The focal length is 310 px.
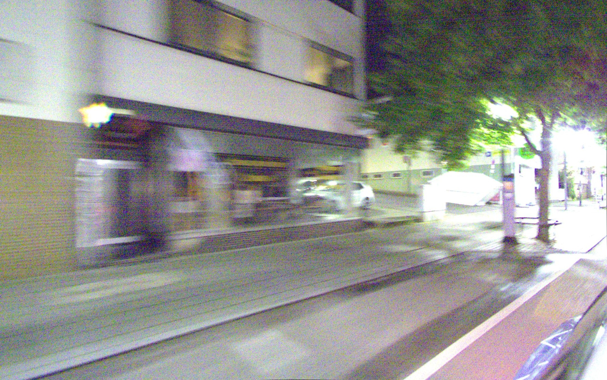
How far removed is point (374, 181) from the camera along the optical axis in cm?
3033

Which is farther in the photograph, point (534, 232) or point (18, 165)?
point (534, 232)

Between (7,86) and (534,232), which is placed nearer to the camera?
(7,86)

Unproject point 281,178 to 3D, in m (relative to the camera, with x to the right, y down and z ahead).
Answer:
(-0.77, -0.33, 13.67)

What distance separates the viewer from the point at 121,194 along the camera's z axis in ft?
26.5

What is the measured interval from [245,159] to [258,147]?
545 mm

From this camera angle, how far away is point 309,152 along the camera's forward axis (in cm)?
918

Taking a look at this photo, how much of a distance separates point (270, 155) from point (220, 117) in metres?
1.72

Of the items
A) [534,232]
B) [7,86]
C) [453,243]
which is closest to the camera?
[7,86]

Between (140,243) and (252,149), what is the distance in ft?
12.0

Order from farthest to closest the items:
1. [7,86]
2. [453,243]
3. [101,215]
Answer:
[453,243], [101,215], [7,86]

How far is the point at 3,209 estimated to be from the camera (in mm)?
4930

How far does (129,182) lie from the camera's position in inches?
321

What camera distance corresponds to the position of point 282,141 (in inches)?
340

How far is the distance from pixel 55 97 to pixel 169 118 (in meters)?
1.84

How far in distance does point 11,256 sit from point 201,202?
11014 mm

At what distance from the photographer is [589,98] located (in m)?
8.96

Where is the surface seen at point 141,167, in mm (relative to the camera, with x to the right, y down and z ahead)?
(-4226, -495, 8372)

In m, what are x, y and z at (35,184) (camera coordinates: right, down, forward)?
(-4.35, -0.02, 5.18)

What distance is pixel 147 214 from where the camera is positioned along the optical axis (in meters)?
8.10

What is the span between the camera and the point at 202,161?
715 cm

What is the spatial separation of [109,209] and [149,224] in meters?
1.00
